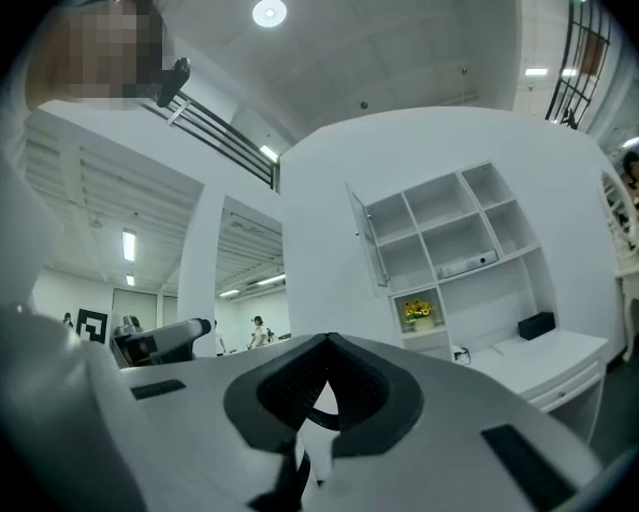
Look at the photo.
Operator: Please compute the straight-line distance between the cabinet door located at (367, 238) and the spot at (348, 164).
A: 1.17 m B: 1.77 m
Robot: A
Operator: Compute the depth of the spot at (347, 197) in camera coordinates.
A: 1.50 m B: 0.73 m C: 6.26 m D: 3.06 m
Robot: A
Operator: How far away from the viewer does the cabinet door located at (367, 238) sit?
A: 1.48 m B: 0.48 m C: 0.84 m D: 0.27 m
Robot: C
Operator: The spot at (348, 164) or the spot at (256, 290), which one's closer?
A: the spot at (348, 164) B: the spot at (256, 290)
Robot: A
Operator: Is the camera closer to the spot at (469, 196) than to the spot at (194, 257)?
A: Yes B: No
Robot: A
Operator: The spot at (194, 257) from the spot at (192, 193), distance?
A: 0.40 m B: 0.64 m
Robot: B
